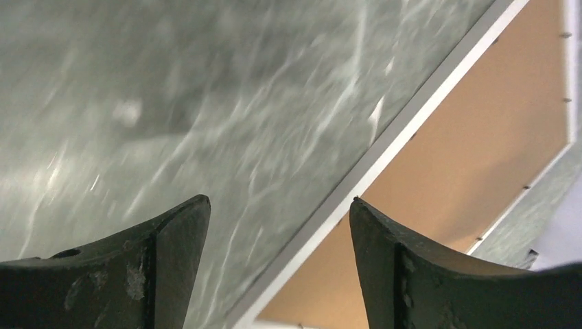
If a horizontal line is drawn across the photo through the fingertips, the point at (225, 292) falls below it.
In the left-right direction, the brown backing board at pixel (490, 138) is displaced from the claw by 9.3 in right.
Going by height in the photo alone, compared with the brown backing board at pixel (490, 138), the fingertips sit lower.
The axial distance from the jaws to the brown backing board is 6.4 in.
